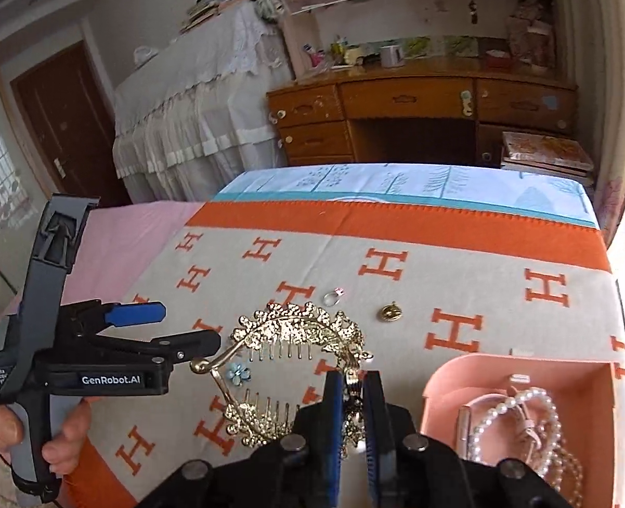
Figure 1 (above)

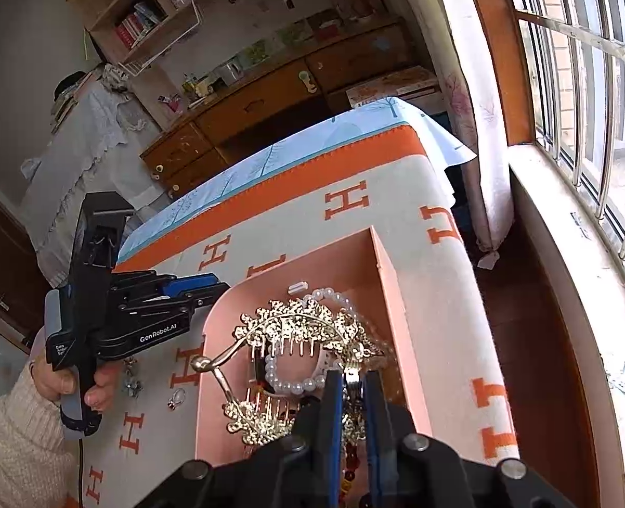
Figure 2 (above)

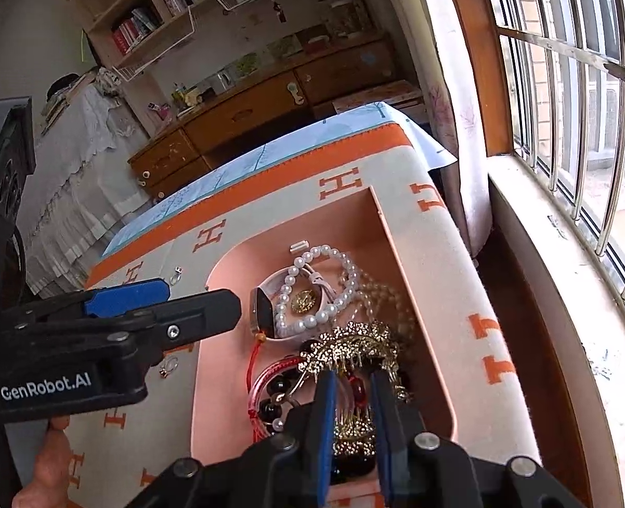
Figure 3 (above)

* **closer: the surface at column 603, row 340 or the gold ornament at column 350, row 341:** the gold ornament at column 350, row 341
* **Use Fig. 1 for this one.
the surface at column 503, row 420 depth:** 17.1 centimetres
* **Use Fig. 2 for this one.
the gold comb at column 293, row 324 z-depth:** 19.5 centimetres
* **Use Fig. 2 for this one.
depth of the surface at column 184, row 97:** 147.9 centimetres
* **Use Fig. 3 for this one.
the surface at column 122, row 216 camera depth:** 133.7 centimetres
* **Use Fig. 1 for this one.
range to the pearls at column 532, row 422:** 14.9 centimetres
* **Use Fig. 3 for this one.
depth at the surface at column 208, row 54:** 138.9 centimetres
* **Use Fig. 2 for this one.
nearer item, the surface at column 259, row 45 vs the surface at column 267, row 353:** the surface at column 267, row 353
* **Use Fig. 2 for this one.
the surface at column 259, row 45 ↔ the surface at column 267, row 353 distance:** 163.8 centimetres
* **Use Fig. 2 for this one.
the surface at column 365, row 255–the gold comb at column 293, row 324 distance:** 6.4 centimetres
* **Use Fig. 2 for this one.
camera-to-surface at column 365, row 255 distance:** 20.6 centimetres
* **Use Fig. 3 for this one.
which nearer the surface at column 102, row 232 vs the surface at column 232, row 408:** the surface at column 232, row 408
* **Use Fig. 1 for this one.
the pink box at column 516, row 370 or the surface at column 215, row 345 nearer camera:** the pink box at column 516, row 370
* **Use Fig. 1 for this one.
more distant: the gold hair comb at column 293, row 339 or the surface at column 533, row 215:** the surface at column 533, row 215
